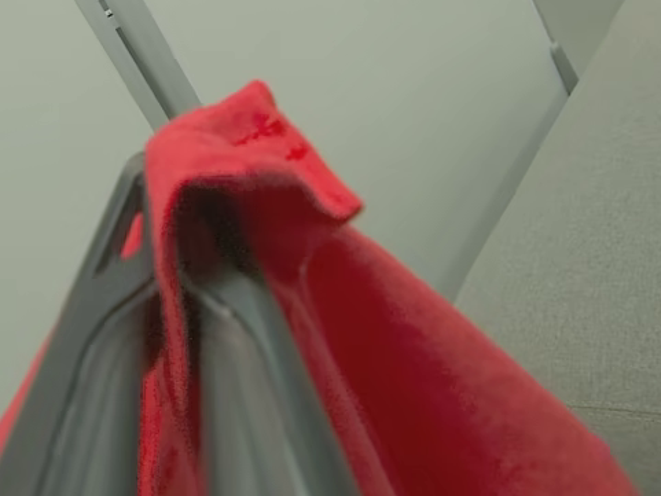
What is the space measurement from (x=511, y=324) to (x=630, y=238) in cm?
13.0

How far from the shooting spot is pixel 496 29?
1.377 meters

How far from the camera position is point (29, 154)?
62.5 cm

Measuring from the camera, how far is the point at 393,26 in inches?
44.13

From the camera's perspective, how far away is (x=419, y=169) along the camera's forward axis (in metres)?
1.149

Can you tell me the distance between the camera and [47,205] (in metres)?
0.641

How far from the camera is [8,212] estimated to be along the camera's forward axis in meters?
0.607

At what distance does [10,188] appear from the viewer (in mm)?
609

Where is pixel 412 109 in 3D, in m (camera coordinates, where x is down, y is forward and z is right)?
(-0.227, 1.142, 0.134)

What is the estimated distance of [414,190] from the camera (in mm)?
1133

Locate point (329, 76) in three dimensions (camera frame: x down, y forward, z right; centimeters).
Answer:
(-25.0, 99.0, 0.3)

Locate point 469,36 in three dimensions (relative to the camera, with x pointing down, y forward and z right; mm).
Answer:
(-391, 1296, 255)

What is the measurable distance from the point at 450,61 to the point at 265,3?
0.446 m

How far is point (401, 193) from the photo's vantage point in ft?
3.640
